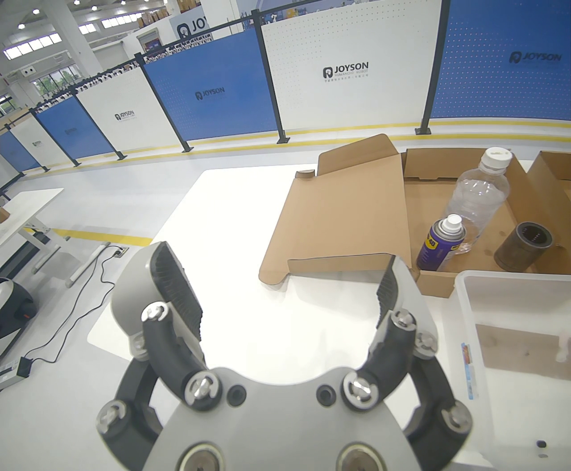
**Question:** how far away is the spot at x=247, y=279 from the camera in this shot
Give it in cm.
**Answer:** 43.4cm

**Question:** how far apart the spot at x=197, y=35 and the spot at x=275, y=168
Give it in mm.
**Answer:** 2365mm

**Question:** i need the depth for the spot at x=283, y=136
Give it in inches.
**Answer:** 98.7in

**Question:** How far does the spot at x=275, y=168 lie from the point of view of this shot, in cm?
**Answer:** 66.1cm

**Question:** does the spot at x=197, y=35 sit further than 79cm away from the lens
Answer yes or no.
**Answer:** Yes

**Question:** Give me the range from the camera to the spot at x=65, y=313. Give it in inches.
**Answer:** 58.6in

